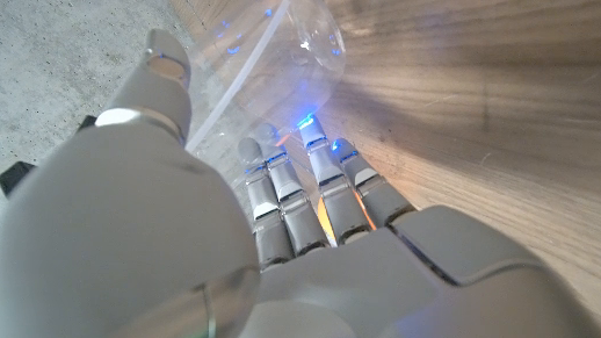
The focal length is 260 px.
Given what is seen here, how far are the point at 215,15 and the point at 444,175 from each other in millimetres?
396

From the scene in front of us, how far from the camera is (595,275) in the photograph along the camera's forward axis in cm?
12.6

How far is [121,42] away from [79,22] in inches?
3.11

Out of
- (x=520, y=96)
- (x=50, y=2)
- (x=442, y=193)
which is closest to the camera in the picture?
(x=520, y=96)

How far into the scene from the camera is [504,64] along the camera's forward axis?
108 mm

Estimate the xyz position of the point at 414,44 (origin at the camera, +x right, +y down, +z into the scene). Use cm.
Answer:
(6.1, -6.0, 14.0)

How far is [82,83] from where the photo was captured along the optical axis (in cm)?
66.2

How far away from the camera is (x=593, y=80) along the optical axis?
0.09 m

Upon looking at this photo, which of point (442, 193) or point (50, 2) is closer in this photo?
point (442, 193)

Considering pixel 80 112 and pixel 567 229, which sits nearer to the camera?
pixel 567 229

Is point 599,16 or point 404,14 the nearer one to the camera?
point 599,16

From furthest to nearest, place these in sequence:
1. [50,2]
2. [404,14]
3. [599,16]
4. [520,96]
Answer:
1. [50,2]
2. [404,14]
3. [520,96]
4. [599,16]

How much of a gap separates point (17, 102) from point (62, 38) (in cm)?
16.6

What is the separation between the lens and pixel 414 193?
9.09 inches

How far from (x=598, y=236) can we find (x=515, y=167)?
43 millimetres

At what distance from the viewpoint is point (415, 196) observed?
23.2cm

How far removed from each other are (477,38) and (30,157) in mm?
911

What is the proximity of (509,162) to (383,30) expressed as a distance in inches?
3.70

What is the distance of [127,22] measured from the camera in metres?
0.67

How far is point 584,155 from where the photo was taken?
10.1 centimetres

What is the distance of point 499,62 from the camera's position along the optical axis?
109 mm

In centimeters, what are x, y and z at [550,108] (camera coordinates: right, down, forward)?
(10.0, -2.2, 10.2)

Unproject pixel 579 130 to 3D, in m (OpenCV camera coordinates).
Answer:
(0.108, -0.013, 0.098)
